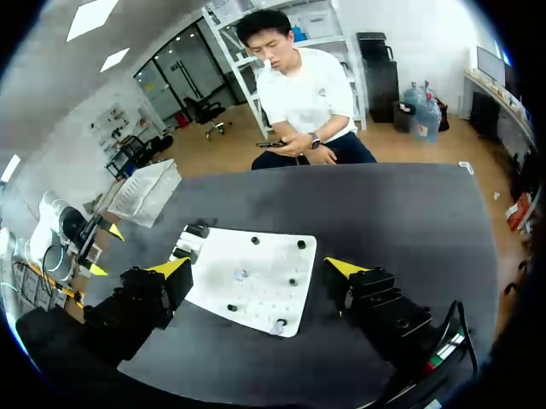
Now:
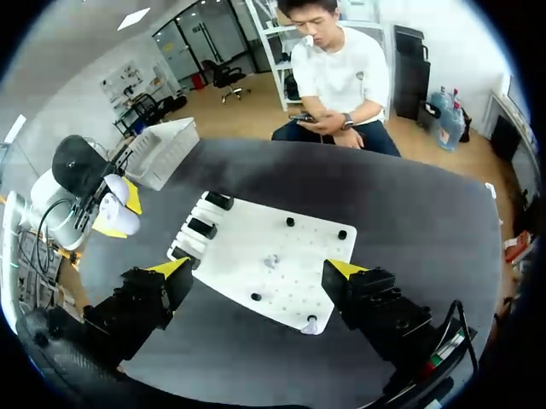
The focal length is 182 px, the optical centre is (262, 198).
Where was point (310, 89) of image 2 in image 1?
[279, 115]
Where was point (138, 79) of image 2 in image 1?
[124, 121]
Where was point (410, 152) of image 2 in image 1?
[392, 155]
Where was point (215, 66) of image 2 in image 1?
[195, 102]
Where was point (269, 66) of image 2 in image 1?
[244, 97]
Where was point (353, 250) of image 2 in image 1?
[315, 257]
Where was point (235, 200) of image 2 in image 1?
[210, 229]
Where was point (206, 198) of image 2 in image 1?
[187, 231]
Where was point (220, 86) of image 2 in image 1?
[203, 122]
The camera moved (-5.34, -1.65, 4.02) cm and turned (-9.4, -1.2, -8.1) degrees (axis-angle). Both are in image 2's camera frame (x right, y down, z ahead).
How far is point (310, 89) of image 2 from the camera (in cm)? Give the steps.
Match in image 1: (279, 115)
Lens distortion: too large to triangulate
Depth ≈ 71.0 cm
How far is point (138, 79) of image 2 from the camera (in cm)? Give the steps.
Match in image 1: (124, 121)
Lens distortion: too large to triangulate
Depth ≈ 281.5 cm
